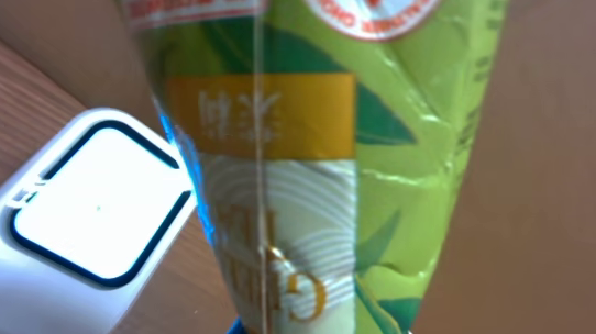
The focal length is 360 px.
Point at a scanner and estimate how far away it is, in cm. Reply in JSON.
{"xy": [90, 206], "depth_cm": 19.9}
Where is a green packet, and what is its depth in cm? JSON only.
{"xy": [298, 178], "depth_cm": 6.1}
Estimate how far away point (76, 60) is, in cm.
29.3
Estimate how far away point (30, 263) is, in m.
0.178
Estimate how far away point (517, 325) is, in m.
0.405
